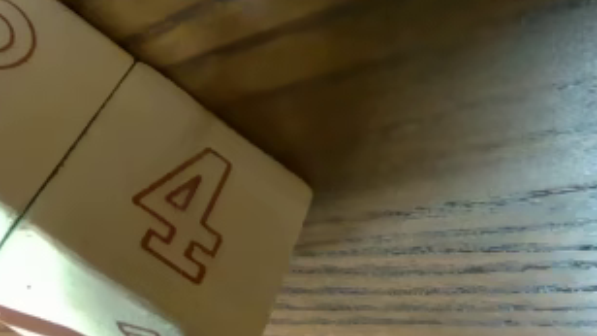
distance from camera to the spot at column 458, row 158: 8.0 centimetres.
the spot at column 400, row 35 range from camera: 7.0 centimetres.
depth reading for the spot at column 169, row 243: 7.7 centimetres.
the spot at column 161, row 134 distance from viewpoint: 8.1 centimetres.
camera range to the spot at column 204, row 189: 8.2 centimetres.
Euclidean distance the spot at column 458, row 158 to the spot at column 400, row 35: 1.9 centimetres.
